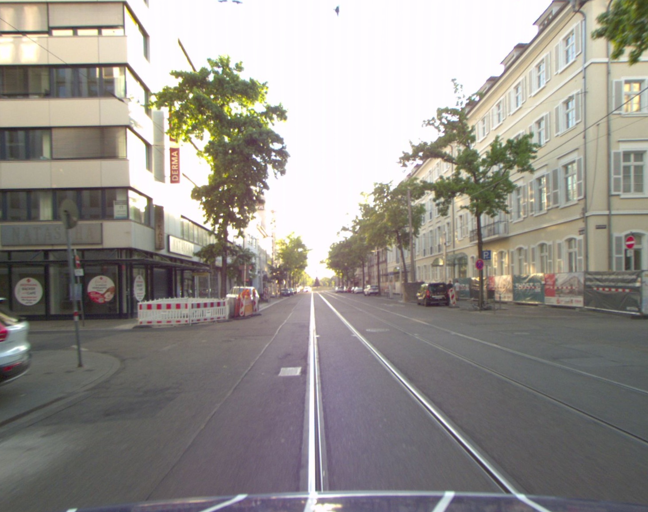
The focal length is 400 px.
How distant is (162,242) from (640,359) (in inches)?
862

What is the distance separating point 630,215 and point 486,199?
687 centimetres

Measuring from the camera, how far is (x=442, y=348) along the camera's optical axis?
10481 millimetres

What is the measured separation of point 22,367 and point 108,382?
1699mm

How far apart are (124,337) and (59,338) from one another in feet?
8.49

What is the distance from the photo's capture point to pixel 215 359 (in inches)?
380

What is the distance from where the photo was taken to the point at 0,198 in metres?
21.6

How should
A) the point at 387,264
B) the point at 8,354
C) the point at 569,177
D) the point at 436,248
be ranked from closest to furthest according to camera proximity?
the point at 8,354 < the point at 569,177 < the point at 436,248 < the point at 387,264

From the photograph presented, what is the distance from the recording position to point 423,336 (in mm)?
13055

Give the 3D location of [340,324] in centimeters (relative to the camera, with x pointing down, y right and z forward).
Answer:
(297, 68, 1694)

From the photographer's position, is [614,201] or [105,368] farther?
[614,201]

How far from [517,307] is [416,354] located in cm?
1761

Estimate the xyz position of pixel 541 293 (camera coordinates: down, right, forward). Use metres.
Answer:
(2.32, 12.76, 23.99)

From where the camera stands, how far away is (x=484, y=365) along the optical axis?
8271 mm

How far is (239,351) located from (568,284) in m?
18.7

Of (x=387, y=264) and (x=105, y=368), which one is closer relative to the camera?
(x=105, y=368)

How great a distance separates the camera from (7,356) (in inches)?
215

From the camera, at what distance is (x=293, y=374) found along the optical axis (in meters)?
7.65

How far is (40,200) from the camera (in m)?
20.5

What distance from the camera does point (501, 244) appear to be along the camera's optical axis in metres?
30.3

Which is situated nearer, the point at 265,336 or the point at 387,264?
the point at 265,336

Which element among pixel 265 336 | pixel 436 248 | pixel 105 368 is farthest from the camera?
pixel 436 248

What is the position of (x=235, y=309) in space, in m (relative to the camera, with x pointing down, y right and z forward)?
(2.99, -4.90, 21.75)
